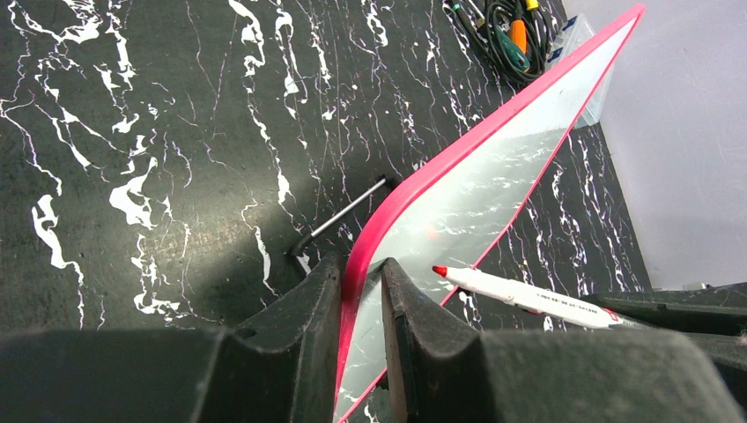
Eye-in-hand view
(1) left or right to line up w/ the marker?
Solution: The marker is positioned to the gripper's right.
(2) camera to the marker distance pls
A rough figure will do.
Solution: The camera is separated from the marker by 151 mm.
